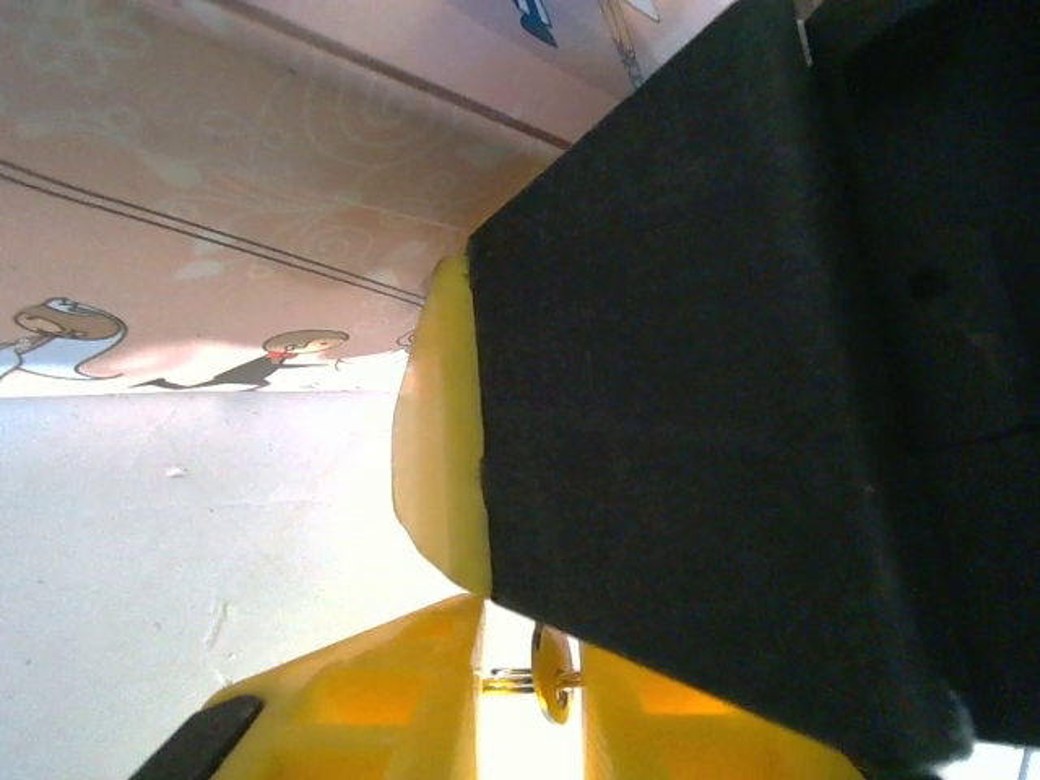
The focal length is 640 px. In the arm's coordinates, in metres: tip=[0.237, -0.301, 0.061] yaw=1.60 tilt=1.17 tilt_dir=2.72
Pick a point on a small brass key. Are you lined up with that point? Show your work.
Small brass key: pixel (550, 673)
Spot straight below the gripper: (531, 626)
Gap right in the picture: about -0.001 m
Gap up in the picture: about -0.006 m
Picture right, in the arm's axes = (cos(yaw), sin(yaw)) = (cos(1.60), sin(1.60)) = (-0.029, 1.000)
Picture up, in the arm's axes = (-sin(yaw), cos(yaw)) = (-1.000, -0.029)
Move = gap right * picture right + gap up * picture up = -0.001 * (-0.029, 1.000) + (-0.006) * (-1.000, -0.029) = (0.006, -0.001) m
New position = tip + move = (0.237, -0.301) + (0.006, -0.001) = (0.243, -0.302) m
Distance to move = sqrt(0.006^2 + (-0.001)^2) = 0.006 m
Lined up (within 0.02 m)? 0.006 < 0.02, so yes
